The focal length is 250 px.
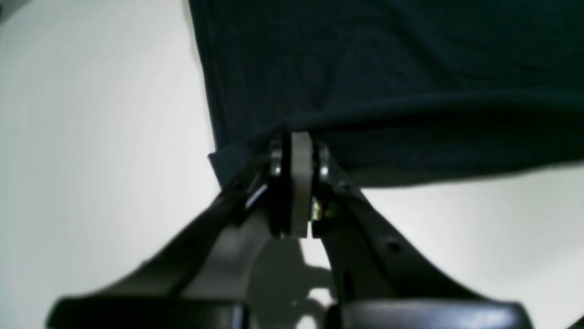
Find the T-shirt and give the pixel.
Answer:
(387, 69)

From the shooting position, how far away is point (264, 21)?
27.8cm

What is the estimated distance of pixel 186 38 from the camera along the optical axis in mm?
286

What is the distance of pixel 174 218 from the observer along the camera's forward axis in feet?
0.74

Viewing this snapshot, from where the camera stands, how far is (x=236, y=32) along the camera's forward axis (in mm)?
276

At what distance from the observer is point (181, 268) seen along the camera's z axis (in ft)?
0.18

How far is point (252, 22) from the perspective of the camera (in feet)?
0.92

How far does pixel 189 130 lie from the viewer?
9.91 inches
